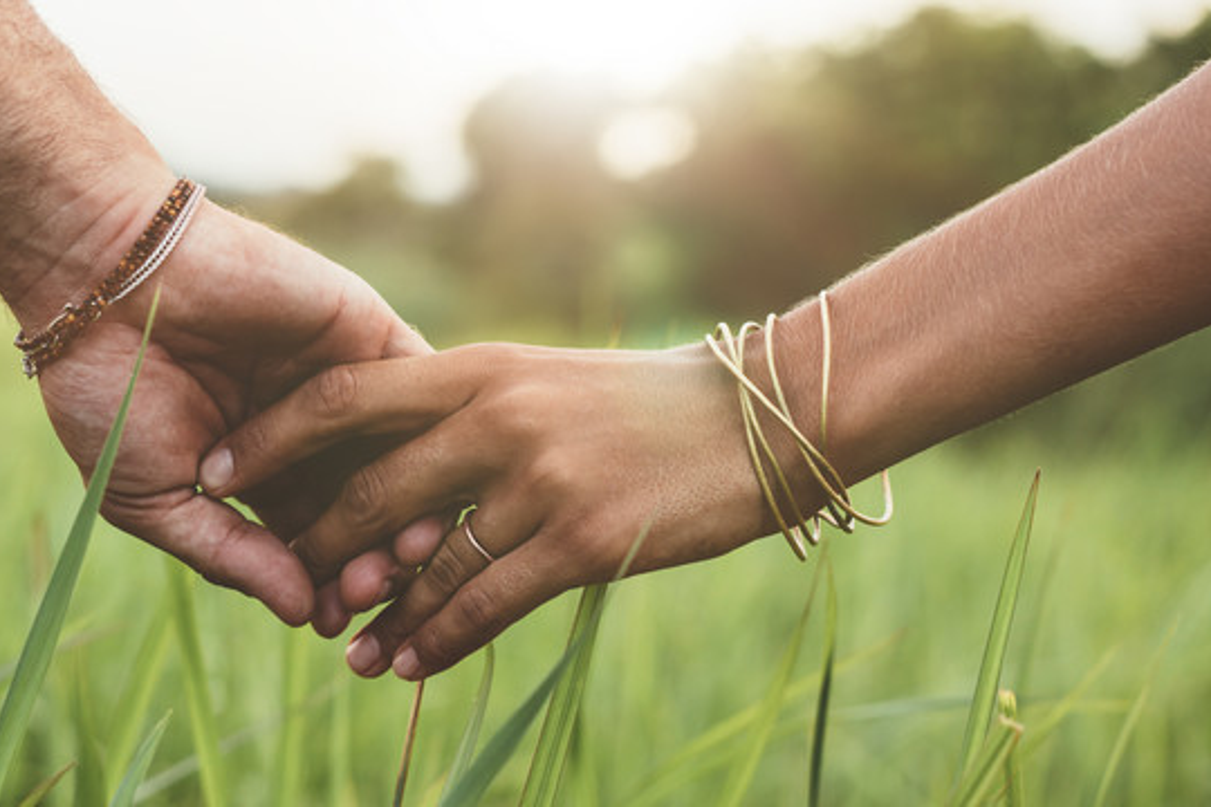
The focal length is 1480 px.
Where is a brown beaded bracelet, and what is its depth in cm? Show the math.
Pixel: (115, 281)
Edges: (25, 368), (205, 189)
Apparent span = sqrt((205 - 25)^2 + (368 - 189)^2) = 254 px
True span: about 7.0 cm
Distance = focal length * true span / apparent span = 1480 * 7.0 / 254 = 40.8 cm
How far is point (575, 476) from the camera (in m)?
0.390
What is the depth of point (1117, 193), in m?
0.360
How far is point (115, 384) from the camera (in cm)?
41.7
